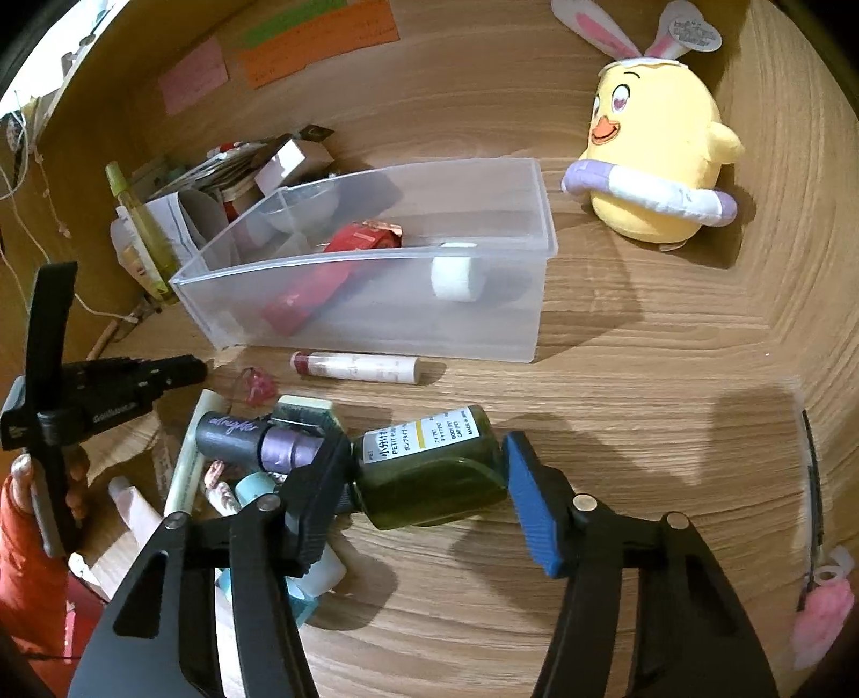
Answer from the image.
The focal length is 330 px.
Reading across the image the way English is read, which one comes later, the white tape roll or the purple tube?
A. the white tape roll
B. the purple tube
A

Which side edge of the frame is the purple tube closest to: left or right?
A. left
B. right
A

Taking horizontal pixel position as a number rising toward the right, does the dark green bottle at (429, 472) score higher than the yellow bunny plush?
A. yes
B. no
B

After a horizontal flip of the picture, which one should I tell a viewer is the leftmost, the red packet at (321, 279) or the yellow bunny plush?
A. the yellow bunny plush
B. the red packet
A

